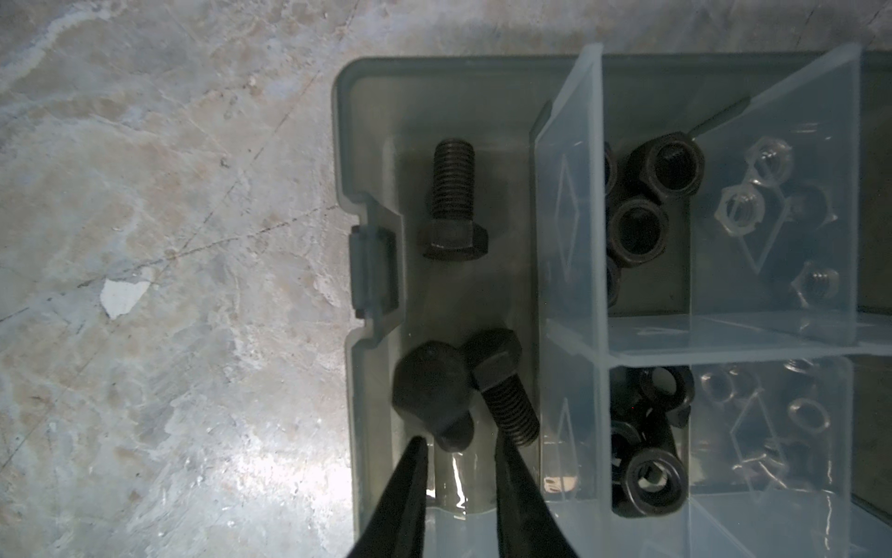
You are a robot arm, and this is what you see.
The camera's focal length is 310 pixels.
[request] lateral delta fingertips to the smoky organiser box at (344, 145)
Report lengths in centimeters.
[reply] left 3.1
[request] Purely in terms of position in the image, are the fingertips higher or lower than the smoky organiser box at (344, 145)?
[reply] lower
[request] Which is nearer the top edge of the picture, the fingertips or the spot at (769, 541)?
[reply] the fingertips
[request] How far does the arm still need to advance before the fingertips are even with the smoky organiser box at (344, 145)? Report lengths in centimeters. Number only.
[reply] 3.2
